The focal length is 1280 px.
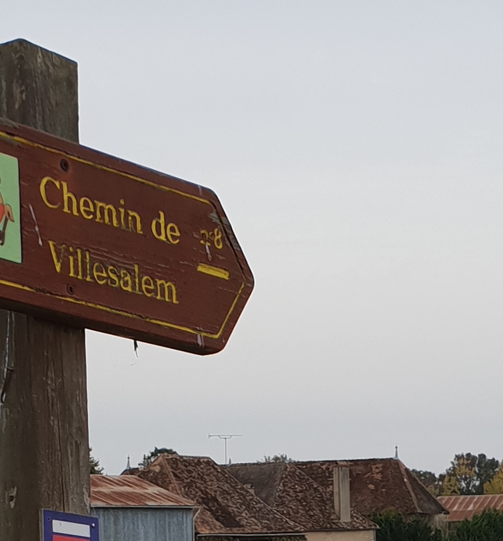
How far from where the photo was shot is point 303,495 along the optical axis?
54.6 metres

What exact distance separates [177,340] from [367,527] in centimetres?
4873

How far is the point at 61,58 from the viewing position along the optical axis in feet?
10.5

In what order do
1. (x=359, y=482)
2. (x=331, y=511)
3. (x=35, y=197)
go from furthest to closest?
1. (x=359, y=482)
2. (x=331, y=511)
3. (x=35, y=197)

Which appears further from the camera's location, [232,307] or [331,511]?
[331,511]

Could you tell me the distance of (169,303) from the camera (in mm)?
3223

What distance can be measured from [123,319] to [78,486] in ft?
1.34

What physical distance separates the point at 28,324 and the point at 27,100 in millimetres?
548

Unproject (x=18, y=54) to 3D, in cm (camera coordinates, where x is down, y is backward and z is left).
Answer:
(-52, -312, 56)

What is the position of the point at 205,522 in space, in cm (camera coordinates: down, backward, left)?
(847, -4312, 153)

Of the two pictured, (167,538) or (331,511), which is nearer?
(167,538)

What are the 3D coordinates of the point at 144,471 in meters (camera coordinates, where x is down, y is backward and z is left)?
(7.58, -48.52, 4.02)

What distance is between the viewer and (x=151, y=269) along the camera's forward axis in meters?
3.20

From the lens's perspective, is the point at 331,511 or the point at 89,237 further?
the point at 331,511

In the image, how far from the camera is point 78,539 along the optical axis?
9.80 ft

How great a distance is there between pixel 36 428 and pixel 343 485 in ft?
166

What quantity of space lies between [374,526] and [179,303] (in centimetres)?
4895

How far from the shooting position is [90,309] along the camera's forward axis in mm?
3011

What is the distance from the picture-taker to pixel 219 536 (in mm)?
42154

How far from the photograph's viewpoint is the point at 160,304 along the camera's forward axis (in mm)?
3199

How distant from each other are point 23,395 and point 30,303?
0.24m

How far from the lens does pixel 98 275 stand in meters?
3.04

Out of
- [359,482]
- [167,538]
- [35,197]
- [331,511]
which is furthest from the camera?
[359,482]
